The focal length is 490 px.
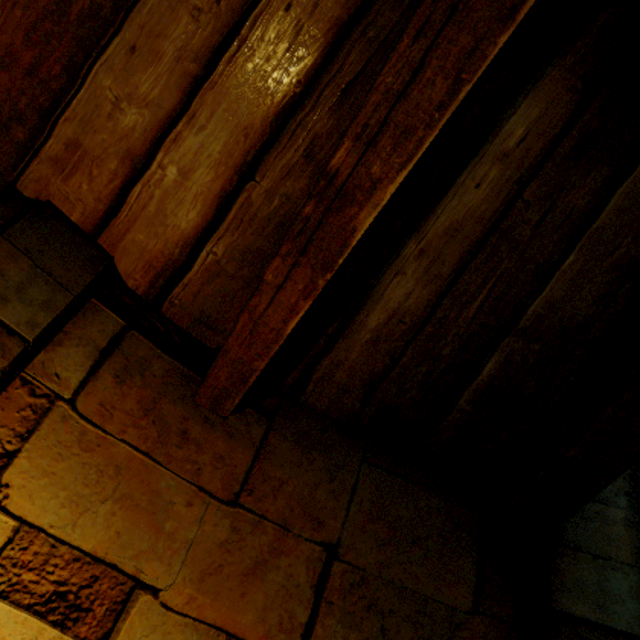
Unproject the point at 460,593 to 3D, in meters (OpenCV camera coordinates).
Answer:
(0.78, 1.54, 2.65)

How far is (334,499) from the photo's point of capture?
2.88 metres

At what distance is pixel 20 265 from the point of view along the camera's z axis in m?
2.45

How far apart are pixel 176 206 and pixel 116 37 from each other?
0.73 m

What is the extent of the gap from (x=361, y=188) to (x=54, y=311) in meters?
1.76

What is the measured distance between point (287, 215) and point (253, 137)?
370 mm

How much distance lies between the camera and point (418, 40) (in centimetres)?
142

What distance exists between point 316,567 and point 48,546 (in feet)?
4.53

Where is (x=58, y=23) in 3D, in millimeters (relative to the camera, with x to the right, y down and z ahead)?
(-1097, -1219, 2092)

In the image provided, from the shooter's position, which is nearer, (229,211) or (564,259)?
(564,259)

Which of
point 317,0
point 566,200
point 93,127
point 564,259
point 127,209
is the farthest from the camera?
point 127,209

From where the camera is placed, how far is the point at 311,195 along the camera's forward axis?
1792 millimetres

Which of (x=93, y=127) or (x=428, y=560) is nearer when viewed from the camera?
(x=93, y=127)

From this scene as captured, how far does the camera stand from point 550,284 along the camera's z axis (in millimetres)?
2231

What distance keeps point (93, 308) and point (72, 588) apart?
1.52 meters

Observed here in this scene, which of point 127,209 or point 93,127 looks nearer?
point 93,127

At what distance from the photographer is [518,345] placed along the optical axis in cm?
248

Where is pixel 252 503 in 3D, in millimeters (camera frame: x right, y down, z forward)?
(-393, 1060, 2670)

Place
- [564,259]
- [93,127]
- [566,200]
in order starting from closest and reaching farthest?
[566,200], [564,259], [93,127]

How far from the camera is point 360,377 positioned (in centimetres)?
294

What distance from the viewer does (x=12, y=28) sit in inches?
84.9

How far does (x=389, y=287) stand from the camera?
8.11 feet

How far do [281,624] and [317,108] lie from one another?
2386mm
